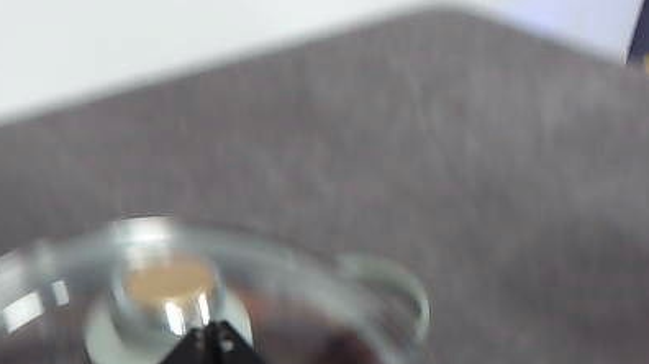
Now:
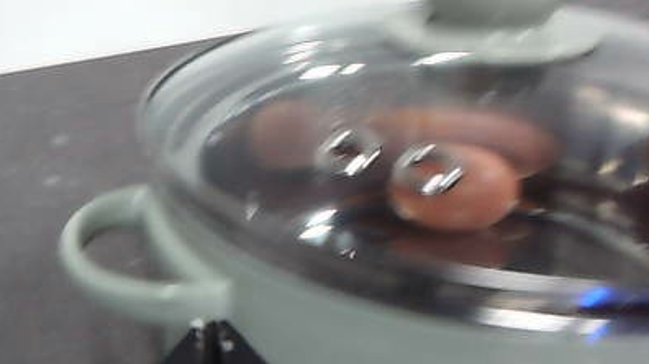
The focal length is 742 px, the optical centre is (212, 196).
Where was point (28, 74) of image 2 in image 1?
out of view
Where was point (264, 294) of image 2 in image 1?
out of view
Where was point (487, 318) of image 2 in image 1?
out of view
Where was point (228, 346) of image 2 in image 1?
on the gripper
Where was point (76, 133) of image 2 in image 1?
out of view
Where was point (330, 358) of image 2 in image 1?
out of view
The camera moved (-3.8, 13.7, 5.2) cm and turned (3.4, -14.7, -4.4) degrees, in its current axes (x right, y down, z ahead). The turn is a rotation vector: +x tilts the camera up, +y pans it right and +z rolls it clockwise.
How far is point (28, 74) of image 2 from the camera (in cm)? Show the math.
In image 1: out of view, so can't triangulate
Depth: about 75.4 cm
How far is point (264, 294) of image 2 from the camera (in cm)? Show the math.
In image 1: out of view, so can't triangulate
Depth: about 20.6 cm
